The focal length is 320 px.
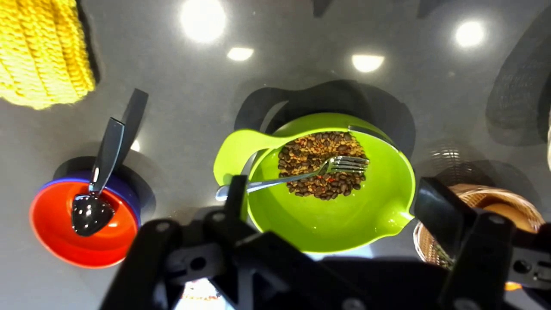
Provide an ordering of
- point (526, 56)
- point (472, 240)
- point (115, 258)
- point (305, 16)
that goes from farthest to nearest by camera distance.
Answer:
point (115, 258) → point (526, 56) → point (305, 16) → point (472, 240)

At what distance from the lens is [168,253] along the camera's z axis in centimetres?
9.6

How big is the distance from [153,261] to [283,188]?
350mm

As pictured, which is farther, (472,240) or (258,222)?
(258,222)

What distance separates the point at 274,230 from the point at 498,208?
1.038 ft

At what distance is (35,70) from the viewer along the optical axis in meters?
0.32

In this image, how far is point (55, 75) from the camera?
0.34m

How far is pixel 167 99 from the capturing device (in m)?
0.39

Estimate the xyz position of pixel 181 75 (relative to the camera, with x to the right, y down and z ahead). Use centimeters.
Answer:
(-11.1, -9.4, 36.8)

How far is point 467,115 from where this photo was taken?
39.7cm

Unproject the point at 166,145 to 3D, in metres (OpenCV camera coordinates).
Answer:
(-0.147, -0.014, 0.422)

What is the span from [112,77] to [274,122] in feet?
0.65

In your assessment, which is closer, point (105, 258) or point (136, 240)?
point (136, 240)

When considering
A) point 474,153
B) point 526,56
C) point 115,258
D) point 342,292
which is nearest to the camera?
point 342,292

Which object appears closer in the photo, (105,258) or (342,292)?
(342,292)

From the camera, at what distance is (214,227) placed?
10.9 cm

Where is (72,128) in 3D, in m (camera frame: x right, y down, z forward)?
(-0.262, -0.035, 0.407)

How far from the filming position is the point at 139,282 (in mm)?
83

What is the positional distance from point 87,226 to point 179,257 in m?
0.42

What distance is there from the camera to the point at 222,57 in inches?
14.05

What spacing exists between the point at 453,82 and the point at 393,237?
27.3 cm

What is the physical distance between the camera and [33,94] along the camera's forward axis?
0.34 metres

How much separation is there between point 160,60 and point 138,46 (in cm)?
2.6
